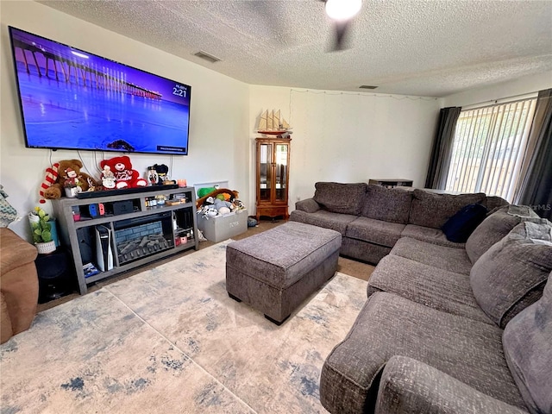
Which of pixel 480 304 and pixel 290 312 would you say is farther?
pixel 290 312

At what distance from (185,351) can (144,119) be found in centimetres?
230

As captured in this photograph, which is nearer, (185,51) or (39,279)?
(39,279)

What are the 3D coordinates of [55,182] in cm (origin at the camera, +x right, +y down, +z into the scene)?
(-193, -21, 196)

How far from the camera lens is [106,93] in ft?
6.92

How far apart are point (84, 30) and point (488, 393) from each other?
3572 millimetres

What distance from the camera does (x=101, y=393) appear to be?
1.13m

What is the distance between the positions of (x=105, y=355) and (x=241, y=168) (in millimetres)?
3138

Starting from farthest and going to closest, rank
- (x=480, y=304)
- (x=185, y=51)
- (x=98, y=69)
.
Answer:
(x=185, y=51) → (x=98, y=69) → (x=480, y=304)

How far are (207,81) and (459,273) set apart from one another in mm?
3565

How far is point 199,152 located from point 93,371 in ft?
8.61

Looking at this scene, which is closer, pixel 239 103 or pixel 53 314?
pixel 53 314

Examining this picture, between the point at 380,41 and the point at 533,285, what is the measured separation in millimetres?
2384

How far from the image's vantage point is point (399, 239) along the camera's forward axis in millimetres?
2299

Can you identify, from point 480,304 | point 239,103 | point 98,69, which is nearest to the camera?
point 480,304

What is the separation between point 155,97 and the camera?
2.48 meters

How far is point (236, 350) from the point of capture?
4.60ft

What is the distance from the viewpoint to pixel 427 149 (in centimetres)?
469

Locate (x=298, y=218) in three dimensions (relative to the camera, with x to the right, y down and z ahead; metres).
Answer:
(0.31, 0.16, 3.04)

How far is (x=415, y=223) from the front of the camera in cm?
268

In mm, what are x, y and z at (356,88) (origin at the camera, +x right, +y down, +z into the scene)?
(1416, -2083, 3943)

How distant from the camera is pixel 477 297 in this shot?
125 centimetres

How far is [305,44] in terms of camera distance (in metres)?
2.37
